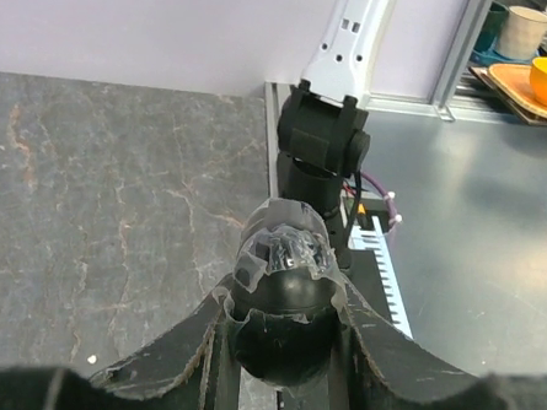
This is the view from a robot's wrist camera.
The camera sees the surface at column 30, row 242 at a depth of 475 mm.
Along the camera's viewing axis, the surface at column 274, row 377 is 74 mm out.
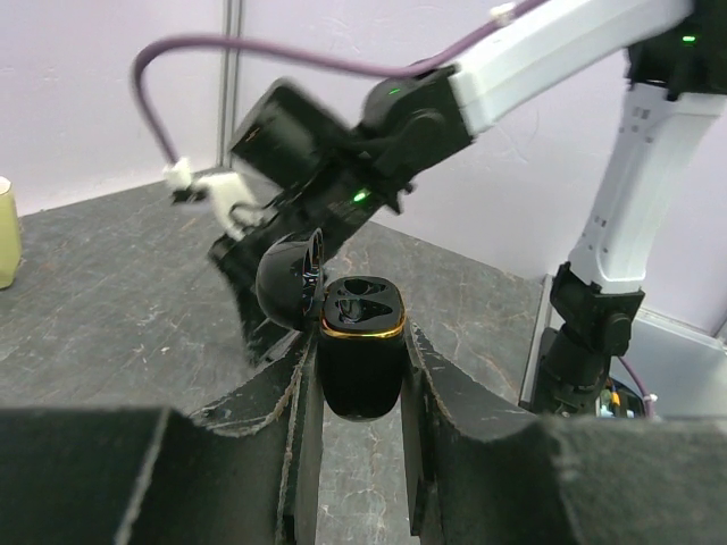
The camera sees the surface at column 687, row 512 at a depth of 29 mm.
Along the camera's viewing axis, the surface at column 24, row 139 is 619 mm out.
